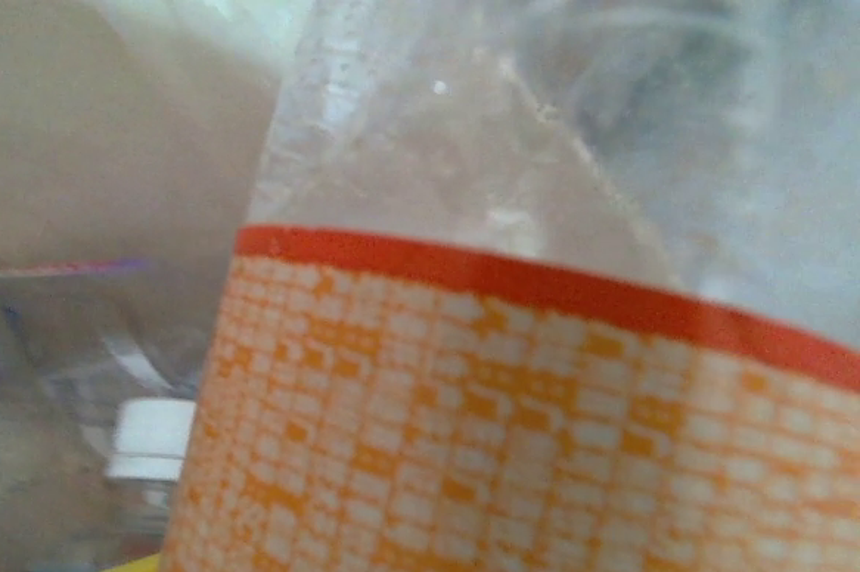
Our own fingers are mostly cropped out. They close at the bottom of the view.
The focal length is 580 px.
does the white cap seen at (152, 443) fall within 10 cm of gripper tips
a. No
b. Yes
b.
